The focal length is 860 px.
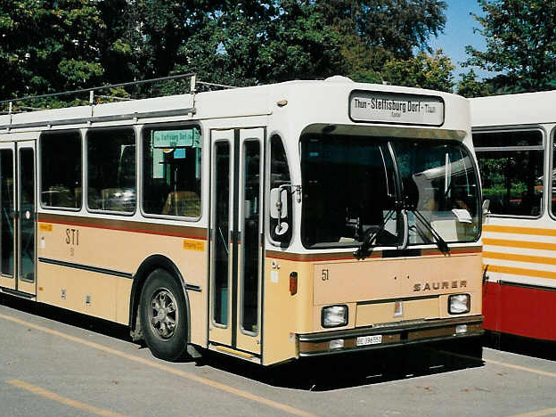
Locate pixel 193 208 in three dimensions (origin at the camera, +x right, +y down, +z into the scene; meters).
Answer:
(-0.90, 0.00, 9.17)

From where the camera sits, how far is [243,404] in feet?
25.5

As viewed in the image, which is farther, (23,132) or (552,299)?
(23,132)

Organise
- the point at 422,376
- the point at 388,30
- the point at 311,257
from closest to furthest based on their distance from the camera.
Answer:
1. the point at 311,257
2. the point at 422,376
3. the point at 388,30

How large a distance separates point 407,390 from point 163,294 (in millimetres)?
2979

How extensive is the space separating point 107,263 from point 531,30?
1783 cm

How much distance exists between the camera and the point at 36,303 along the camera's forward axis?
1406cm

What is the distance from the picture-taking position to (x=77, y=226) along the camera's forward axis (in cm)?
1135

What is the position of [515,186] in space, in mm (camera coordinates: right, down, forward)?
(2848, -262, 10316)

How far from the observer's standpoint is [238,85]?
118 ft

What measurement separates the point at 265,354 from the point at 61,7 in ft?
96.7

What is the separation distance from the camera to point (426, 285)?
859cm

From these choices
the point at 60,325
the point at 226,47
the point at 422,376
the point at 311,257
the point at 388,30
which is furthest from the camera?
the point at 388,30

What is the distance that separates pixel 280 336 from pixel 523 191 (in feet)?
13.0

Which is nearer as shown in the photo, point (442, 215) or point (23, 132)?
point (442, 215)

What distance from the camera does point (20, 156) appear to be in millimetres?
12778

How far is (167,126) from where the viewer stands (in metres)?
9.71

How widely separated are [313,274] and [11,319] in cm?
636

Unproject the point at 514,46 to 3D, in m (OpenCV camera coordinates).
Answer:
(7.00, -4.79, 25.49)

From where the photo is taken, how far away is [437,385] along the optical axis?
8.72 metres

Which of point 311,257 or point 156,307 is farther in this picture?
point 156,307

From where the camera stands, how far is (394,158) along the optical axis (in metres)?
8.43

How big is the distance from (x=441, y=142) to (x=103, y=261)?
449cm
